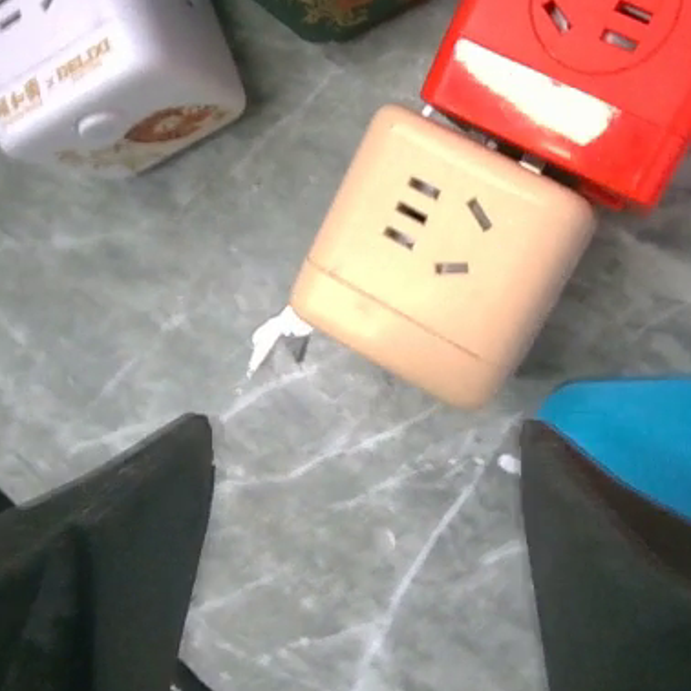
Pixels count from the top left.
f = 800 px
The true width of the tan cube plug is 6 centimetres.
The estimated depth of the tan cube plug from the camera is 18 centimetres.
